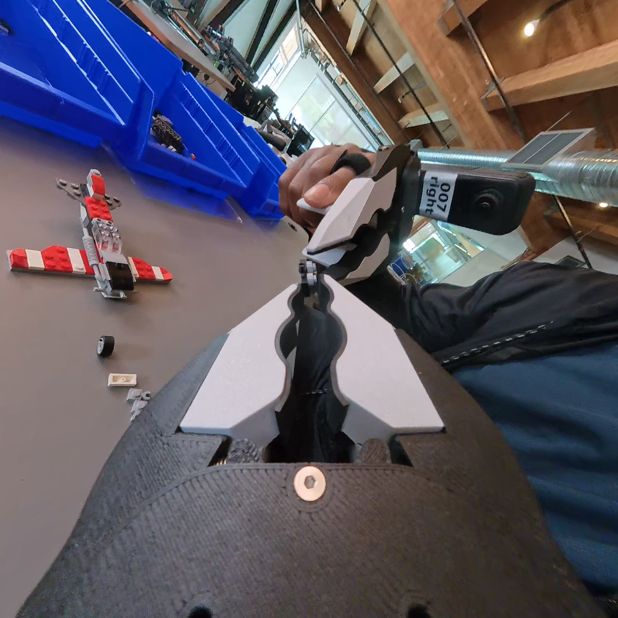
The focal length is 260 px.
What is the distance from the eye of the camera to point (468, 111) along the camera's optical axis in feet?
13.164

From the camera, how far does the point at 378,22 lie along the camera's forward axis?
4500mm

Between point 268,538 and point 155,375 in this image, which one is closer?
point 268,538

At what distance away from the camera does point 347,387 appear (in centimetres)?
7.4

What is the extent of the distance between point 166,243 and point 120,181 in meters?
0.102

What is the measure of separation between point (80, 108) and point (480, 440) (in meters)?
0.424

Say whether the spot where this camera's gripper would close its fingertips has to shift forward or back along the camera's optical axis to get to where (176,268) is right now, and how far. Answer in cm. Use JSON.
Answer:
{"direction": "forward", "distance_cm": 14.6}

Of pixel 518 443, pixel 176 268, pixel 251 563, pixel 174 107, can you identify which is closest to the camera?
pixel 251 563

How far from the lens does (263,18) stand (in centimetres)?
497.7

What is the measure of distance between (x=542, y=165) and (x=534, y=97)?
1.118 meters

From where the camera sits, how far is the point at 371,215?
0.172 meters

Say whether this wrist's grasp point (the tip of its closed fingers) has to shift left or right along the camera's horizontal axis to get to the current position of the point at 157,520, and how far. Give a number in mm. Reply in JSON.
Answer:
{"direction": "left", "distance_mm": 27}

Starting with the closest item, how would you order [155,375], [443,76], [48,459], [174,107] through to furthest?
[48,459] → [155,375] → [174,107] → [443,76]

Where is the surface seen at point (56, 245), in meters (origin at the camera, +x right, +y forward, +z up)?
(-0.207, 0.212, 0.052)

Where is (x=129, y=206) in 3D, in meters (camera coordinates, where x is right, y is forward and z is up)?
(-0.212, 0.307, 0.121)

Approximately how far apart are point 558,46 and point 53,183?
4681 mm

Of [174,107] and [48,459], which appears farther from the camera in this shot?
[174,107]

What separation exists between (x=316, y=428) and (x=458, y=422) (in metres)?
0.280

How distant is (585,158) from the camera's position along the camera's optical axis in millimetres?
2360

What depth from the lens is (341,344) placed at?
0.089 meters

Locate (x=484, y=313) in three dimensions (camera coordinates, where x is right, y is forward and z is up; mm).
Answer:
(235, 348, -7)

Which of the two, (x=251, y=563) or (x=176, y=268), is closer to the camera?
(x=251, y=563)

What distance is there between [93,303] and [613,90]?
459.2cm

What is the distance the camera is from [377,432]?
0.064 metres

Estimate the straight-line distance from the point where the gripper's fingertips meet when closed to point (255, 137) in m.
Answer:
0.727

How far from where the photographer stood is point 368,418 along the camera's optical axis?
66 millimetres

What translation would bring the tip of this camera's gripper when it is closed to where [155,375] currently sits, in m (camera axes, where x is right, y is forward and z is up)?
(-0.122, 0.054, -0.069)
